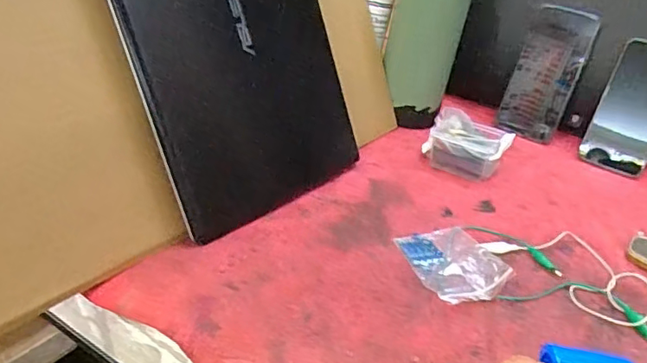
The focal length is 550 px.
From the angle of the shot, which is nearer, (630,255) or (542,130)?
(630,255)

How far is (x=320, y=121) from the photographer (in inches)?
23.19

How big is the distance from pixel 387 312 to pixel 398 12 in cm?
39.6

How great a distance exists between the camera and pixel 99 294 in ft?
1.37

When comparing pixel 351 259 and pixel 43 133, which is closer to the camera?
pixel 43 133

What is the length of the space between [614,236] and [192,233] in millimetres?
415

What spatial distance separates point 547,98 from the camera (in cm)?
73.3

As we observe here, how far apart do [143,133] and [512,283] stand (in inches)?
12.96

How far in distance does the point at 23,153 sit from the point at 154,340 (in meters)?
0.16

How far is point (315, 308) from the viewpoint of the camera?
0.42m

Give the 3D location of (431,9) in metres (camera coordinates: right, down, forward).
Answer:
(0.129, -0.205, 0.662)

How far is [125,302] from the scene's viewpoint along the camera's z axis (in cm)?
39.9

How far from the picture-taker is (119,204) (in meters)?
0.43

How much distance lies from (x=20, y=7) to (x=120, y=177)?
0.449 ft

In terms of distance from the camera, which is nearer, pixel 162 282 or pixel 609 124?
pixel 162 282

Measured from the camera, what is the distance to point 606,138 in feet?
2.28

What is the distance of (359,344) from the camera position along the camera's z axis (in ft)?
1.32

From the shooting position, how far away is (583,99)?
2.340 ft

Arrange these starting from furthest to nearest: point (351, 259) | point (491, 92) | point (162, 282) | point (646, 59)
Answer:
1. point (491, 92)
2. point (646, 59)
3. point (351, 259)
4. point (162, 282)

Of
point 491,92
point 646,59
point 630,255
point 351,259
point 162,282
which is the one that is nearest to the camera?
point 162,282

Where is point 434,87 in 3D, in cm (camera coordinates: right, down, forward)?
(14.2, -11.9, 70.5)

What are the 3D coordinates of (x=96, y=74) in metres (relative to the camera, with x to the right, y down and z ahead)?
(-0.170, -0.080, 0.416)

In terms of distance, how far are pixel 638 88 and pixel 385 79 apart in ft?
1.02
